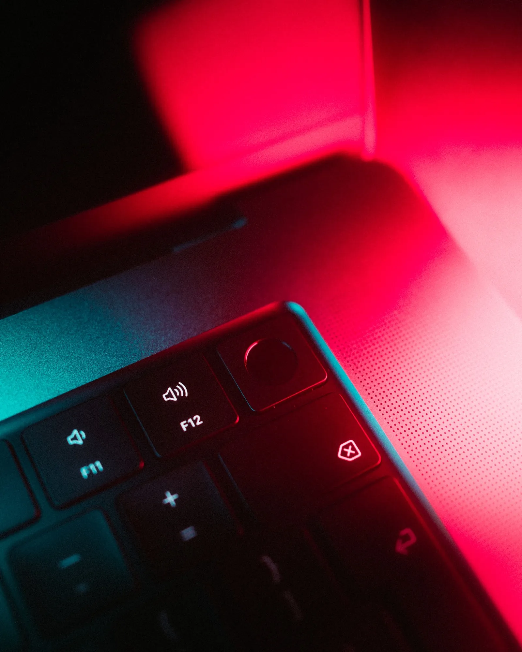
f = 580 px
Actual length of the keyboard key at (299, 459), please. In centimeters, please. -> About 2.5 cm, I think.
